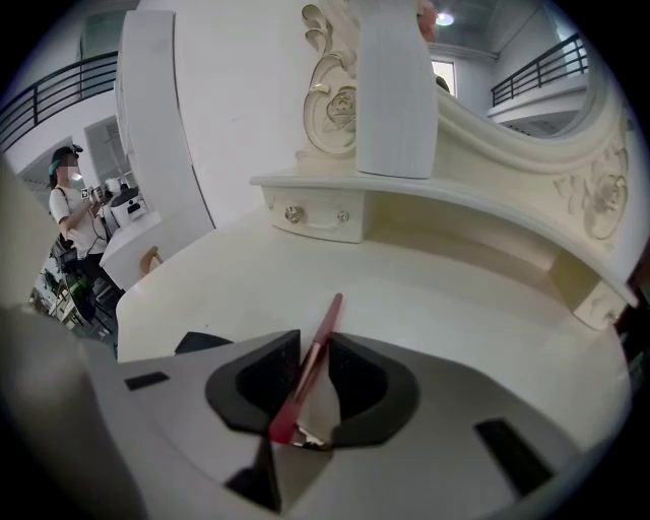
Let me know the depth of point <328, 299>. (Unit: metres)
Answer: 0.142
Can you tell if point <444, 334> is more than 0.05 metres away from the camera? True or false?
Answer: true
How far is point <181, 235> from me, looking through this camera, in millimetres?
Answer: 628
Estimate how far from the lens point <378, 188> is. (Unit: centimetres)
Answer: 14.1
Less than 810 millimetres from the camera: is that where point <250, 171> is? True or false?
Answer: true
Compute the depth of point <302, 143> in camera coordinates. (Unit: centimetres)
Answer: 26.0
